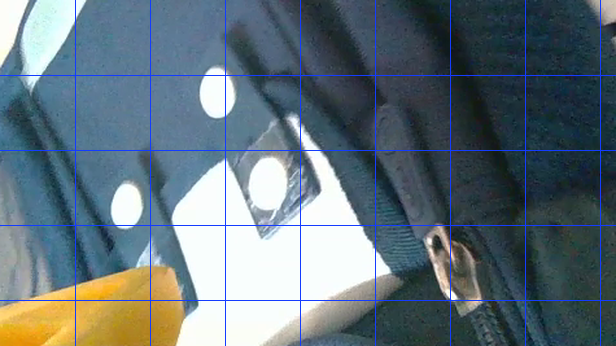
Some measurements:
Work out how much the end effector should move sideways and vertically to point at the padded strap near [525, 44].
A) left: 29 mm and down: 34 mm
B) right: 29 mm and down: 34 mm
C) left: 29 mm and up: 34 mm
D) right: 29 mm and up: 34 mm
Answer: D
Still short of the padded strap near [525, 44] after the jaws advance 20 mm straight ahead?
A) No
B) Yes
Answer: B
